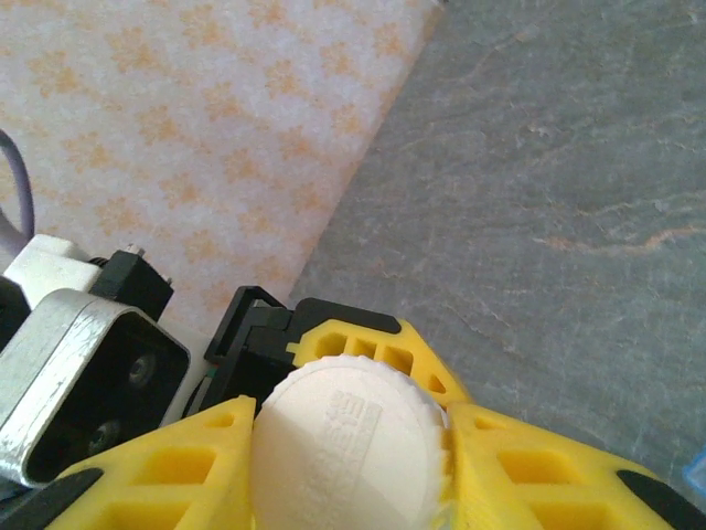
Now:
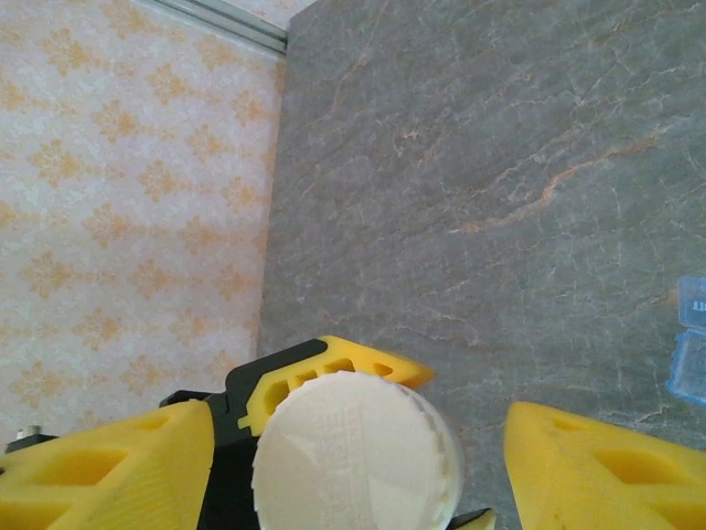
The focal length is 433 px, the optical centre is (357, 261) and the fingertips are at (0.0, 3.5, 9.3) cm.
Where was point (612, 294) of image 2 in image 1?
[670, 364]
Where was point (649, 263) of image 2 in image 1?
out of view
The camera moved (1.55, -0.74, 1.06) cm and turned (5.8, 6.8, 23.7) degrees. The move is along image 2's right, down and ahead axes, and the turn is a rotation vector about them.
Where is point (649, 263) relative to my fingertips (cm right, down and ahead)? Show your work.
Same point in image 1: out of view, so can't triangulate
Estimated depth ≈ 27.8 cm
Right of the camera ≈ 19.0 cm
Down from the camera ≈ 0.1 cm
Offset = (right, down, depth) − fingertips = (19.0, 0.1, 27.8) − (0.0, 3.5, 9.3) = (19.0, -3.4, 18.5) cm
Would the fingertips close on that exact spot? no
